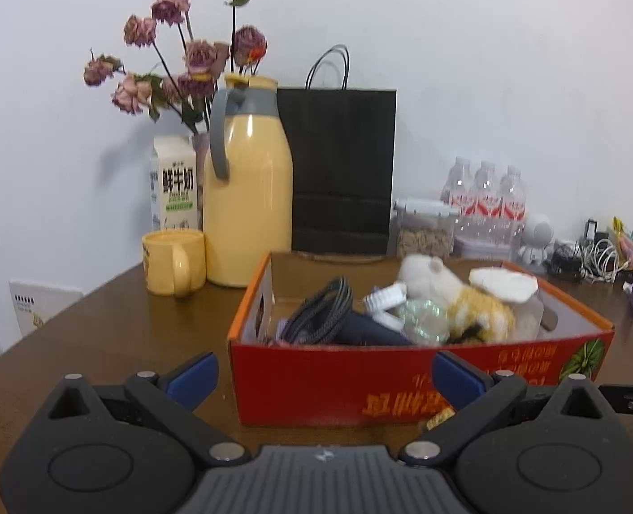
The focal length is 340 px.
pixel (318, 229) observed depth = 608 mm.
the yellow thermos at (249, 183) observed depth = 454 mm.
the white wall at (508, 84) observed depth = 601 mm.
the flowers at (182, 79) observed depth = 461 mm.
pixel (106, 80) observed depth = 658 mm.
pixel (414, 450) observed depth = 58 mm.
